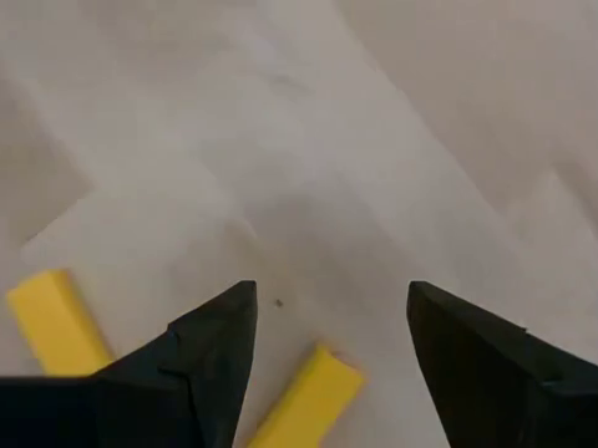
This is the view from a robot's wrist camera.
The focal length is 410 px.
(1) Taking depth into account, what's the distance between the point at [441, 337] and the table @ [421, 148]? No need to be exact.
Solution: 121 mm
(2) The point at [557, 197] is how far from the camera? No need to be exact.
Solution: 189 mm
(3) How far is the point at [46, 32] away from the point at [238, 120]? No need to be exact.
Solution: 99 mm
